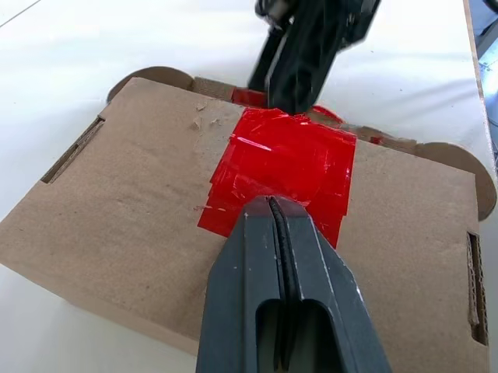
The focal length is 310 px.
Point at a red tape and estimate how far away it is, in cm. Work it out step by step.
Location: (284, 166)
Edges: (217, 165), (349, 195)
Size in pixels = sqrt((349 - 217)^2 + (195 - 165)^2) = 135 px
Physical size ≈ 4.9 cm
Distance from the camera = focal length * physical size / size in pixels = 310 * 4.9 / 135 = 11.3 cm
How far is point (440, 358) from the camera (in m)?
0.081
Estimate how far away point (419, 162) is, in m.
0.118
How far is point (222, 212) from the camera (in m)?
0.104
